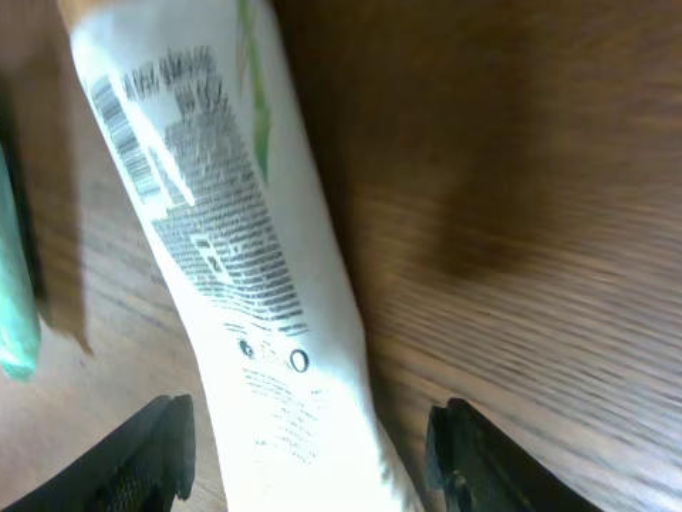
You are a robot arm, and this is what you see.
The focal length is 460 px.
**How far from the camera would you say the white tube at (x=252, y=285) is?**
Approx. 103 millimetres

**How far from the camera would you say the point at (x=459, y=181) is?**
Approx. 115 millimetres

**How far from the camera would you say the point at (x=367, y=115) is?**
Approx. 120 millimetres

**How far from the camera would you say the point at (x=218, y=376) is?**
Approx. 120 millimetres

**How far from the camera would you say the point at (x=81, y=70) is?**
Approx. 94 millimetres

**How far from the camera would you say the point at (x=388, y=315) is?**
Approx. 133 millimetres

